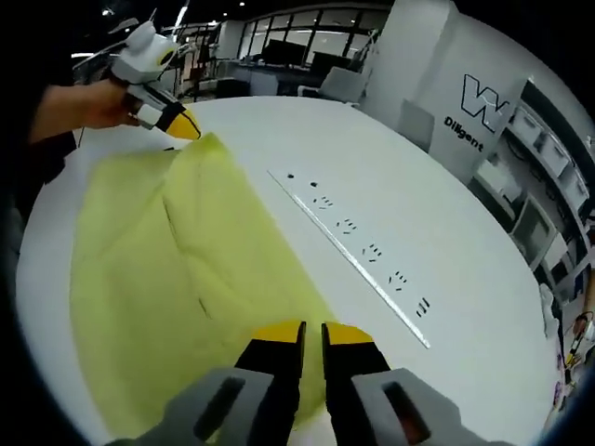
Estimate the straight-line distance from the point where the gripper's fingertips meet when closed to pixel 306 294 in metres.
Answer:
0.03

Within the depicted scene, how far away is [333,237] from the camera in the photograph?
202 mm

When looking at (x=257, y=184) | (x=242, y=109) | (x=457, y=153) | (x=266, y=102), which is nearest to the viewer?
(x=257, y=184)

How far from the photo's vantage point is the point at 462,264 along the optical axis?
0.23m

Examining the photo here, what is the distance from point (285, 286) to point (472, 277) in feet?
0.93

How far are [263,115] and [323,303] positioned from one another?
437 mm

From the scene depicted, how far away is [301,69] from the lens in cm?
207.9

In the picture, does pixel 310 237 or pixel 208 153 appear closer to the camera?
pixel 310 237

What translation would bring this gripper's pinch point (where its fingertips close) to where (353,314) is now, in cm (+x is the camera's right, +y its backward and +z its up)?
(2.6, -2.5, -1.3)

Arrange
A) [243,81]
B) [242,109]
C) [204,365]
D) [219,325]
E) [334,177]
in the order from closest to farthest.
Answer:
[204,365], [219,325], [334,177], [242,109], [243,81]

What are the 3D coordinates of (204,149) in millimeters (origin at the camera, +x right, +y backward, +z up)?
(-153, -238, 123)

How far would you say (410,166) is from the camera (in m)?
0.41

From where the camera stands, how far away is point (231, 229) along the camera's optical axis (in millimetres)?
170

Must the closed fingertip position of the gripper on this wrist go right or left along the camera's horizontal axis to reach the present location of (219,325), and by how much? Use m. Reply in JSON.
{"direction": "left", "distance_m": 0.075}

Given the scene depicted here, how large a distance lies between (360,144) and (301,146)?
16.4 centimetres

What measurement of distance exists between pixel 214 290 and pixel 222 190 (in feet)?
0.38

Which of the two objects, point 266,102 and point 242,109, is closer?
point 242,109

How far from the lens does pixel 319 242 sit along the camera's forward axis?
19.3cm

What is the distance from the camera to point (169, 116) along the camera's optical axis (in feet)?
0.59

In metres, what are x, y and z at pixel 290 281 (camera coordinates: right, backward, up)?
(-0.015, -0.155, -0.039)

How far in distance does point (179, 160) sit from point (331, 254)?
0.23 meters

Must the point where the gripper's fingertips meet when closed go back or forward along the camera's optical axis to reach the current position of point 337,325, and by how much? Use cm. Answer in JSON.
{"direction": "back", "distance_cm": 2.9}

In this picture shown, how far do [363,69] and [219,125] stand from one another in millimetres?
2130

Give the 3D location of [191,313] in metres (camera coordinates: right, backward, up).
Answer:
(-0.086, -0.115, -0.058)

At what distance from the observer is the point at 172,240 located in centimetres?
14.5

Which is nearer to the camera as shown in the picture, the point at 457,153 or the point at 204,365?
the point at 204,365

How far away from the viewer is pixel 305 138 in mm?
349
